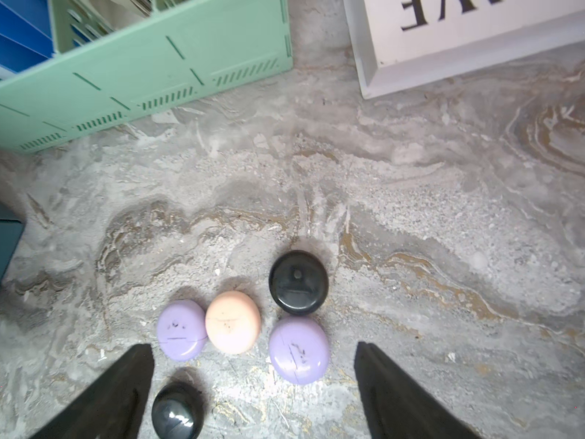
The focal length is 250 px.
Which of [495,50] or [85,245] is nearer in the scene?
[495,50]

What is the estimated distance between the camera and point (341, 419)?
0.703 feet

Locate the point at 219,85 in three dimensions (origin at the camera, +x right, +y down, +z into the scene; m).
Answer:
(-0.068, -0.116, 0.219)

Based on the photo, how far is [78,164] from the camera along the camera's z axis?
0.788 ft

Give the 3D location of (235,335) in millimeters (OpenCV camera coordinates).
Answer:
(-49, 91, 202)

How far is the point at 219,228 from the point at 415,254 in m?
0.17

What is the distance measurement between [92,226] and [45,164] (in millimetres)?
97

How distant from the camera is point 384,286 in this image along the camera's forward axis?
0.22m

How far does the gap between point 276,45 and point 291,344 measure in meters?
0.22

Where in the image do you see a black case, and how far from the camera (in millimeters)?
(298, 282), 202 millimeters

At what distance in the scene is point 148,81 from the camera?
19.1cm

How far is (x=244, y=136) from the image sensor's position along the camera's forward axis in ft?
0.75

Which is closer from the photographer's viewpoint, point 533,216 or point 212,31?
point 212,31

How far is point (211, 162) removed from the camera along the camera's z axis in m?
0.23

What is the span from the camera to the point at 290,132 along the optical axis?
0.23 meters

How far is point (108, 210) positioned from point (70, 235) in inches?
2.15

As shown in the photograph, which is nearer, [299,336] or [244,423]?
[299,336]

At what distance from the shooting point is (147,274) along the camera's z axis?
23.0 cm
